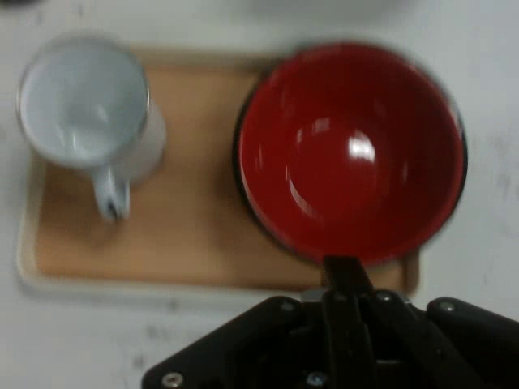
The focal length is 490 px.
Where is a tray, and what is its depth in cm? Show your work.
Pixel: (190, 245)
Edges: (166, 298), (182, 50)
Size in the image = sqrt((182 - 166)^2 + (298 - 50)^2) = 249 px
Real size: about 20.0 cm
Depth = focal length * real size / size in the image = 490 * 20.0 / 249 = 39.4 cm
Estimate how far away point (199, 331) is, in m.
0.363
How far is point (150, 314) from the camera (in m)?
0.366
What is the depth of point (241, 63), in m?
0.403
